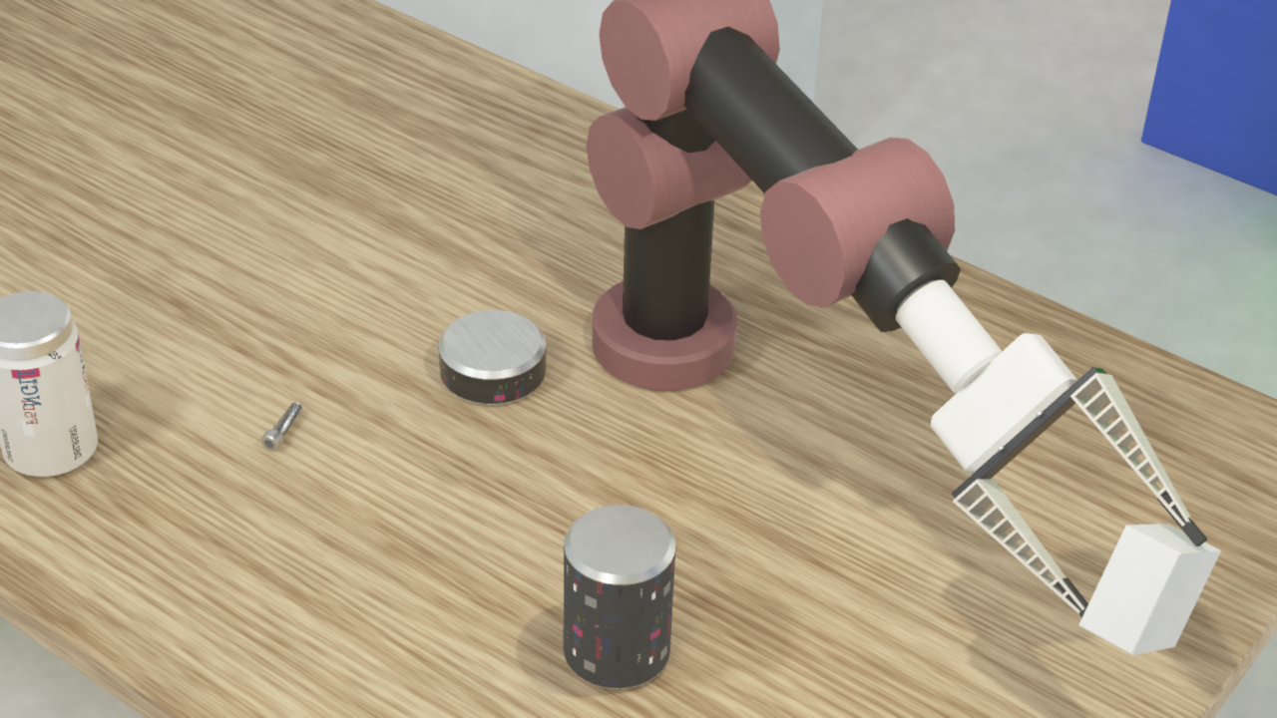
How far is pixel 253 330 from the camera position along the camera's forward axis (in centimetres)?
171.7

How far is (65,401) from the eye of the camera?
60.49 inches

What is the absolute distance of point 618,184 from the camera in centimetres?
157.9

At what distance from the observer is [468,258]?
180.0cm

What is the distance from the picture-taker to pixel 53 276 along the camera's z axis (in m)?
1.765

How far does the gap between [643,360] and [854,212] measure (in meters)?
0.331

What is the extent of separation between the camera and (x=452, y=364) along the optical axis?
164.0 cm

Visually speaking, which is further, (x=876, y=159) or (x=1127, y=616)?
(x=876, y=159)

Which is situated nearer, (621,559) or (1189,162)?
(621,559)

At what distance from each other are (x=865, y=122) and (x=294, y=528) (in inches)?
76.38

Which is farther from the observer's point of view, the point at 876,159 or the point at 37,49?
the point at 37,49

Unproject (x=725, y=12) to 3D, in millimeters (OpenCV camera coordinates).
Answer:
(62, -245, 1481)

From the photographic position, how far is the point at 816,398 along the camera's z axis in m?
1.670

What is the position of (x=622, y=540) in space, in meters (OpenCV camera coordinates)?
(-0.011, 0.120, 1.385)

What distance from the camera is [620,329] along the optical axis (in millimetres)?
1675

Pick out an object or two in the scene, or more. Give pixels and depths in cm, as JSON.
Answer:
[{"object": "jar", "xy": [43, 387], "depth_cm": 151.7}, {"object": "box", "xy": [1148, 588], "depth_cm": 125.7}]

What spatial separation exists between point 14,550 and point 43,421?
0.096 m

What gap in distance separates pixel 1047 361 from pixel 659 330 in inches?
16.14
